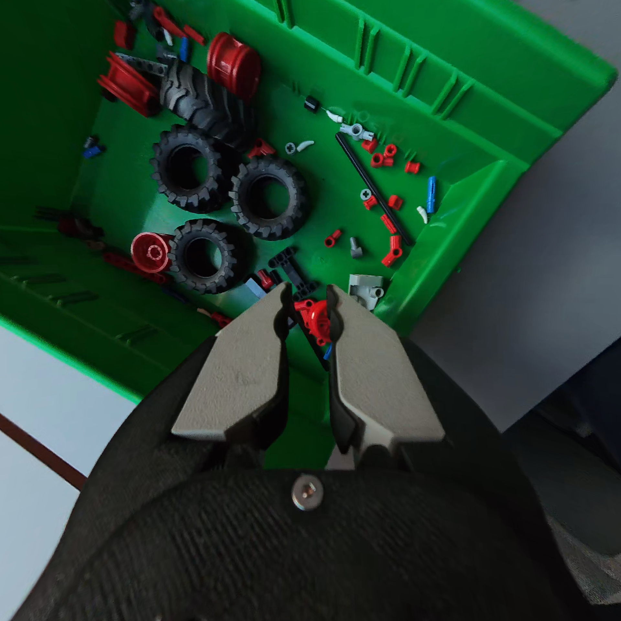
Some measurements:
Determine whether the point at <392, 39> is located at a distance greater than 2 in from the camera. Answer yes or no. yes
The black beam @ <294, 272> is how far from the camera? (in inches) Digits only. 8.0
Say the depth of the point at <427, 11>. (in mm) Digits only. 96
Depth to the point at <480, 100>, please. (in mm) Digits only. 117
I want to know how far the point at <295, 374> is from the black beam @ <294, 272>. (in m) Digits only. 0.085
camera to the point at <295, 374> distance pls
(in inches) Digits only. 8.6
